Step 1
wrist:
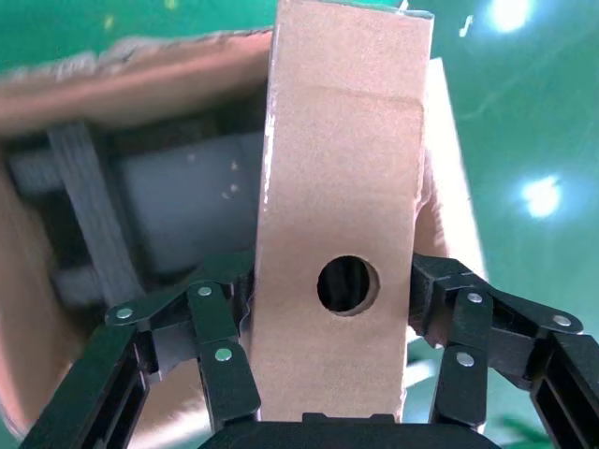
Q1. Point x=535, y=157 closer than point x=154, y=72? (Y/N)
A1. N

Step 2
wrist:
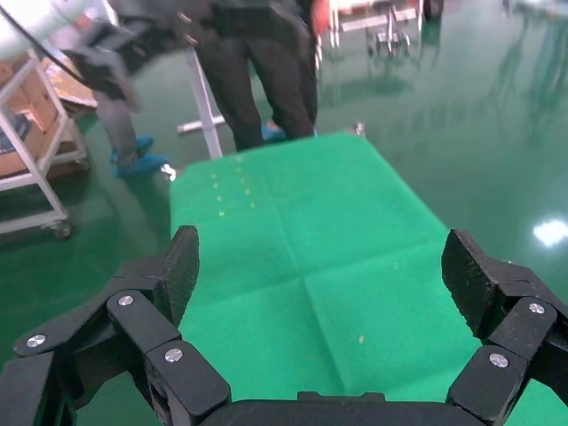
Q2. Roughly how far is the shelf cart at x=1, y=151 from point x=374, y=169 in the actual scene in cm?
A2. ~140.2 cm

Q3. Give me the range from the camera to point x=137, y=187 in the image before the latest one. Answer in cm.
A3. ~55.5 cm

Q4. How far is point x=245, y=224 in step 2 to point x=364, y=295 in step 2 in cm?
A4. ~33.6 cm

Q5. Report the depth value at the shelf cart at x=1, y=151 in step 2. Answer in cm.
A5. ~149.2 cm

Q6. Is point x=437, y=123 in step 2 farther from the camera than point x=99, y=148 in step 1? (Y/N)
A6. Y

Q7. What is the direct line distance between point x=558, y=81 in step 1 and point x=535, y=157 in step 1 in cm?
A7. ~12.3 cm

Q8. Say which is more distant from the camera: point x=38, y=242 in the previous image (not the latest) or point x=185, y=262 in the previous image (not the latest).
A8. point x=185, y=262 in the previous image (not the latest)

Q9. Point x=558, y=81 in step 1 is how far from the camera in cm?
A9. ~63.8 cm

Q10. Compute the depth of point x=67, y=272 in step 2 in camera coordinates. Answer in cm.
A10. ~150.7 cm

